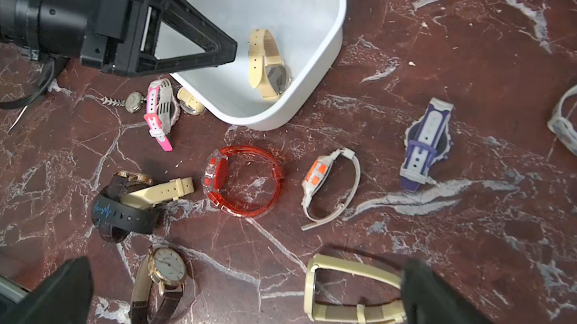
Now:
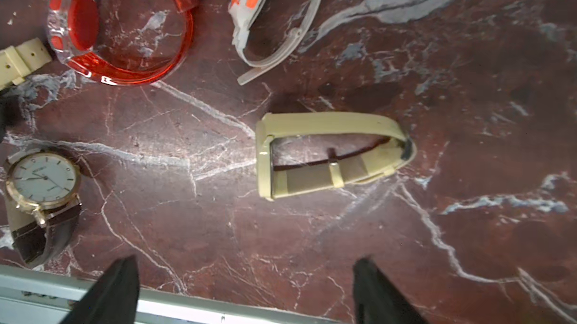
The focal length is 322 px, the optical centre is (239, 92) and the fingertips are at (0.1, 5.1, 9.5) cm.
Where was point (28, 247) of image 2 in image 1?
[137, 318]
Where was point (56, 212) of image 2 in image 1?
[170, 290]
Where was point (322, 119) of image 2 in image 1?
[351, 264]
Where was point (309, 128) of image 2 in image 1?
[341, 266]
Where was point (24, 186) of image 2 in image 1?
[157, 264]
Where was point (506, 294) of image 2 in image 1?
out of view
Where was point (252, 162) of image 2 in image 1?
[303, 293]
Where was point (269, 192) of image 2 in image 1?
[310, 310]
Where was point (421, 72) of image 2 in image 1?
[425, 252]
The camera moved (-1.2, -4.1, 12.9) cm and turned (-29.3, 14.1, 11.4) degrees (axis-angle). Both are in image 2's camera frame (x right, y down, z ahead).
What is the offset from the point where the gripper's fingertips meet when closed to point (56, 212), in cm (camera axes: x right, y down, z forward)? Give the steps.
Match in image 1: (170, 290)
Lens distortion: small, but non-square pixels can throw off triangulation
Depth by eye ≈ 19.1 cm
Right of the camera ≈ -10.9 cm
Down from the camera ≈ 6.7 cm
From the fingertips = (right, down, depth) − fingertips = (-10.9, 6.7, 19.1) − (0.1, 5.1, 9.5) = (-11.0, 1.6, 9.6) cm
Would the fingertips close on that exact spot? no
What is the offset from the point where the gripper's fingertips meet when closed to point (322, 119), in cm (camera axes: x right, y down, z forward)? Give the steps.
Match in image 1: (351, 264)
Lens distortion: small
Without the rotation = (351, 264) rotated by (29.3, -14.1, -11.4) degrees = (271, 68)
Shift in x = 271 − 322 = -51 px
Pixels from centre = 271 − 239 = 32 px
Depth = (focal length × move right − pixels from centre × move ahead) / shift = (322 × (-1.2) − 32 × 12.9) / (-51) = (-386.4 − 412.8) / (-51) = -799.2 / (-51) = 15.7 cm
Right of the camera = (x − centre x) × depth / focal length = (322 − 239) × 15.7 / 322 = 4.0 cm
Down from the camera = (y − centre y) × depth / focal length = (119 − 92) × 15.7 / 322 = 1.3 cm
From the fingertips = (right, down, depth) − fingertips = (4.0, 1.3, 15.7) − (0.1, 5.1, 9.5) = (3.9, -3.8, 6.2) cm
Would the fingertips close on that exact spot? no
